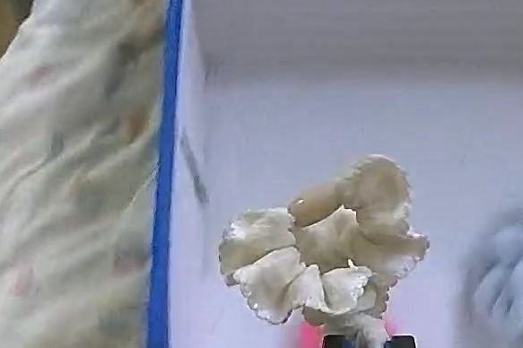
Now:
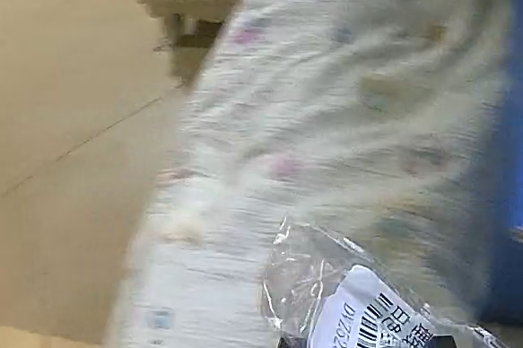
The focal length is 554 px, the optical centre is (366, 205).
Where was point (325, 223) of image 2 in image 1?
[59, 331]
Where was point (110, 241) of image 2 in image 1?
out of view
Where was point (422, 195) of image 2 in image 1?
[130, 293]
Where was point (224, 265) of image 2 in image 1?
out of view
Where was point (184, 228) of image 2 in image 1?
out of view
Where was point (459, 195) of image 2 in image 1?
hidden
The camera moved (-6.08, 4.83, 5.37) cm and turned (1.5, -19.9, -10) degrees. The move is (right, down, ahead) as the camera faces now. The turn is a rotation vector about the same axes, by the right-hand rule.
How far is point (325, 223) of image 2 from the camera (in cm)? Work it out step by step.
Match in image 1: (59, 331)
Lens distortion: too large to triangulate
Depth by eye ≈ 26.8 cm
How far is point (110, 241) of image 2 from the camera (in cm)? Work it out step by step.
Match in image 1: out of view, so can't triangulate
Depth by eye ≈ 86.3 cm
